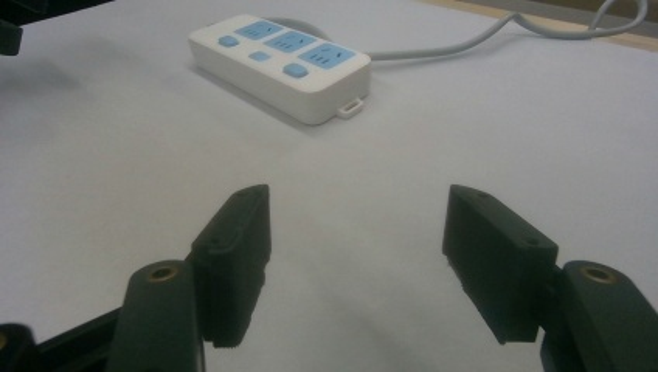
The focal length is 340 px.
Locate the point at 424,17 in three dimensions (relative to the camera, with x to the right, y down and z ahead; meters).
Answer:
(0.110, -0.192, 0.383)

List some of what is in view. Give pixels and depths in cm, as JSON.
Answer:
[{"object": "whole strip", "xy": [280, 64], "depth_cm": 25.5}]

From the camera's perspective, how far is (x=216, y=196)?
20.3cm

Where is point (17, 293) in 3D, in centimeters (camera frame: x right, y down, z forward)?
(-15.0, 5.2, 16.2)

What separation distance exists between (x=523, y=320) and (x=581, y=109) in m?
0.248

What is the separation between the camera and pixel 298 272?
16.6 centimetres

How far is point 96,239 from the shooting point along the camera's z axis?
0.184 meters

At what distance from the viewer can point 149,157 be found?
9.05 inches

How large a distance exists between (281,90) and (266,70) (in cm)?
2.2

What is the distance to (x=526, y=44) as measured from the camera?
329 mm

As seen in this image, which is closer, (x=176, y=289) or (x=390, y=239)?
(x=176, y=289)

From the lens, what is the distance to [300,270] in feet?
0.547

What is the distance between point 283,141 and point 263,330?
130 millimetres

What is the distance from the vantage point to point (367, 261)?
16.9cm

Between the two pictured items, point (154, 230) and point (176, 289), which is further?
point (154, 230)

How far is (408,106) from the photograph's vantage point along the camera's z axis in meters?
0.261

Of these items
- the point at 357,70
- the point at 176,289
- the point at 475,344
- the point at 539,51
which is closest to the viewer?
the point at 176,289
